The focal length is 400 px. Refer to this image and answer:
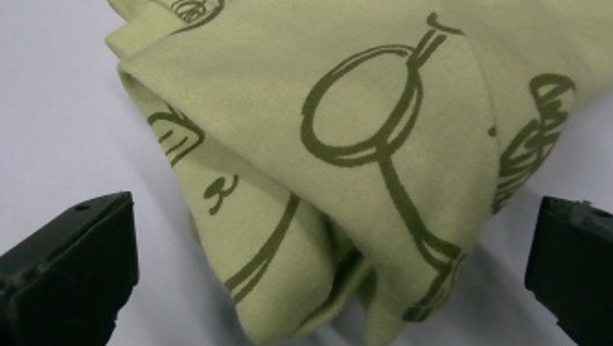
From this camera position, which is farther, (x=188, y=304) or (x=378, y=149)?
(x=188, y=304)

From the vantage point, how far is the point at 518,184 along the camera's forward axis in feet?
0.270

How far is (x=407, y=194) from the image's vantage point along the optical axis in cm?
6.5

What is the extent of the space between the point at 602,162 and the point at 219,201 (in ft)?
0.358

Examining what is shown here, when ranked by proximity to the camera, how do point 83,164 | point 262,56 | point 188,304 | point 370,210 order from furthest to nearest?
point 83,164 → point 188,304 → point 262,56 → point 370,210

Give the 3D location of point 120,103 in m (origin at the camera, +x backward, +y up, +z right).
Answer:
(-0.143, 0.025, -0.068)

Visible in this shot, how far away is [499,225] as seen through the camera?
11.3 cm

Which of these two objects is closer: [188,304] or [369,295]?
[369,295]

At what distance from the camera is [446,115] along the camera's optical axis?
0.071m

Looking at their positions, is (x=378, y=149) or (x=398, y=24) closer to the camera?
(x=378, y=149)

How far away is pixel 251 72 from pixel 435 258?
0.052m

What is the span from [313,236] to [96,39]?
0.458ft

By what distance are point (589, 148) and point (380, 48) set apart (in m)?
0.078

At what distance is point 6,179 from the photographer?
135mm

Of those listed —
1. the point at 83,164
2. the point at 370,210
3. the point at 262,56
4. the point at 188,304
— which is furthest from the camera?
the point at 83,164

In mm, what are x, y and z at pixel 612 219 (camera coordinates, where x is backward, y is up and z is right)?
(-71, -8, 53)

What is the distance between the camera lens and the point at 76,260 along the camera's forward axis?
62 millimetres

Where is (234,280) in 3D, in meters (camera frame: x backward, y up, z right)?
(-0.071, -0.019, -0.013)

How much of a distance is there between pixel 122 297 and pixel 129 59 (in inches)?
2.18

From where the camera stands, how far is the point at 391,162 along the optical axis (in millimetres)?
67

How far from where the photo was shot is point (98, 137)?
13.8cm

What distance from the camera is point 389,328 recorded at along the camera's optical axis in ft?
0.253

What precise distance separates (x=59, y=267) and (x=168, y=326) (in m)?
0.058
